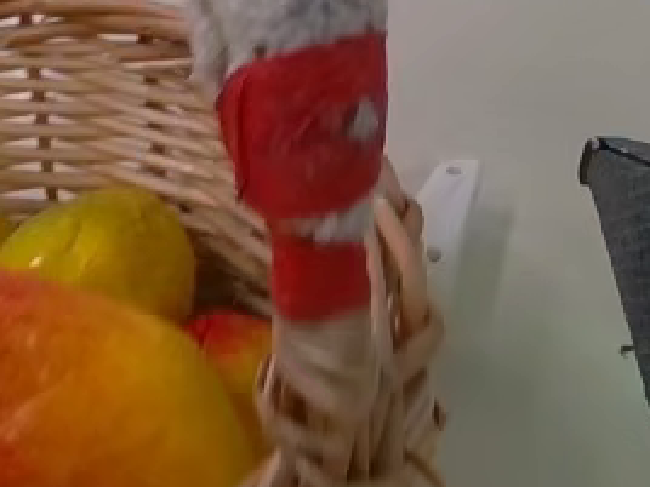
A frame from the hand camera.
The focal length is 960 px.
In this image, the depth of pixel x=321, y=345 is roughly 4.8 inches.
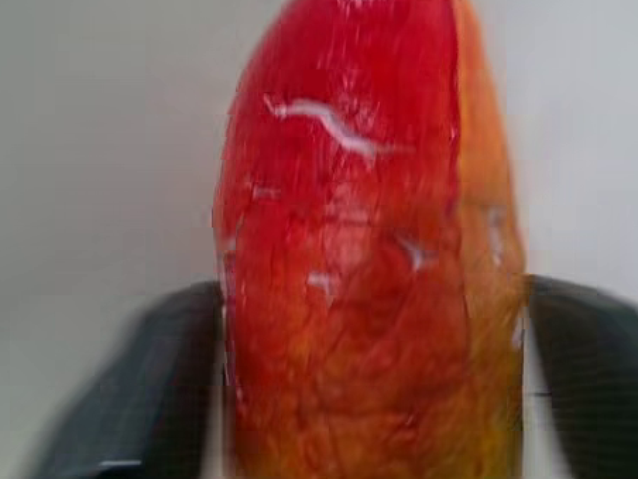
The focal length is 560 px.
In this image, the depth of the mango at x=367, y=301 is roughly 2.7 inches.
